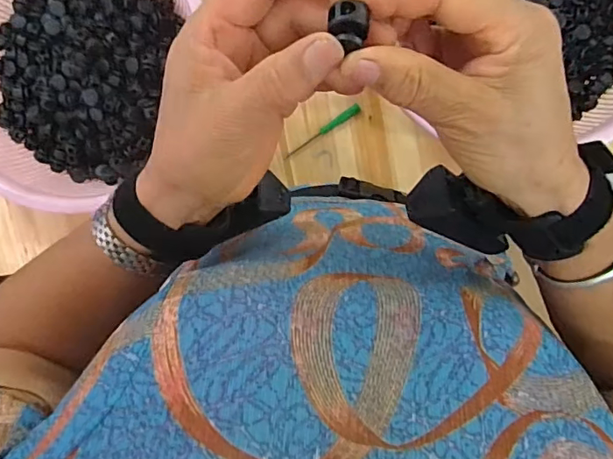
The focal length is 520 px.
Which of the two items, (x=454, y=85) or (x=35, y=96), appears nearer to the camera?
(x=454, y=85)

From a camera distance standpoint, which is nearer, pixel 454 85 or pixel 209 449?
pixel 209 449

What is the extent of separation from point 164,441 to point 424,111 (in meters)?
0.165

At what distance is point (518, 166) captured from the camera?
0.224 m

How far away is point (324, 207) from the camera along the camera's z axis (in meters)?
0.394

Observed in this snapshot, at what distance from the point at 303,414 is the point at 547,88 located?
0.165m

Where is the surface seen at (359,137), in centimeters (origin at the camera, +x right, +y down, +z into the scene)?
(5.8, -10.0, 56.7)

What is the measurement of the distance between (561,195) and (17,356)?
1.040ft

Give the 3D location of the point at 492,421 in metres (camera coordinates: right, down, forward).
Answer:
(0.074, 0.077, 0.206)

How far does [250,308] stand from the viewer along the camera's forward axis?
0.234 metres

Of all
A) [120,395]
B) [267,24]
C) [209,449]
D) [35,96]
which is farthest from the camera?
[35,96]

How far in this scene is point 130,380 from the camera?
214 mm

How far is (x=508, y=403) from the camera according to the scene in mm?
214

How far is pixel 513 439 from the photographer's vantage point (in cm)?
20.3

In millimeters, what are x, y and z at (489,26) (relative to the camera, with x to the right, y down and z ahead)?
(73, -80, 205)

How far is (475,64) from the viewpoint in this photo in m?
0.218

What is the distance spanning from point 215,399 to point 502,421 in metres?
0.114

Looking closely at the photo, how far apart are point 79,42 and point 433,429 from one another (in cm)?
51.1

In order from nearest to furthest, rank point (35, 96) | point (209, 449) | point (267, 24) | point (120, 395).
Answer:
point (209, 449), point (120, 395), point (267, 24), point (35, 96)

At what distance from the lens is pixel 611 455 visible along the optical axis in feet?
0.705

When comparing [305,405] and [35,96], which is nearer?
[305,405]

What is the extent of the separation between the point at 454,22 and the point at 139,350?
19.1 cm

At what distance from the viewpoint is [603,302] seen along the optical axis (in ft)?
0.950
